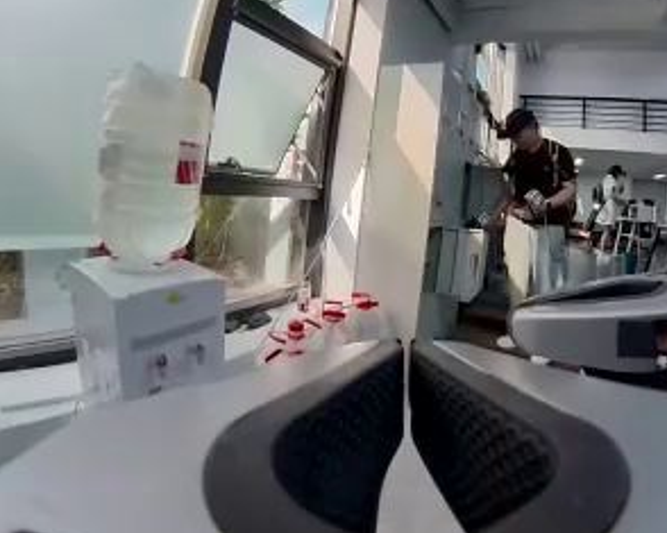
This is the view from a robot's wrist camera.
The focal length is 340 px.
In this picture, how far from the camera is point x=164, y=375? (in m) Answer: It's about 0.865 m away.
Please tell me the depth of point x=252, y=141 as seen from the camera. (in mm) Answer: The camera is 1805 mm from point x=252, y=141.
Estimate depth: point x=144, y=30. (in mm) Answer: About 1105 mm.
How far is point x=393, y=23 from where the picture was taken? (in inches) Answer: It's 72.6 in away.
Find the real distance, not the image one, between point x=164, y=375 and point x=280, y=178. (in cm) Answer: Approximately 125.9 cm.
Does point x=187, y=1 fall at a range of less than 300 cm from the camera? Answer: Yes.
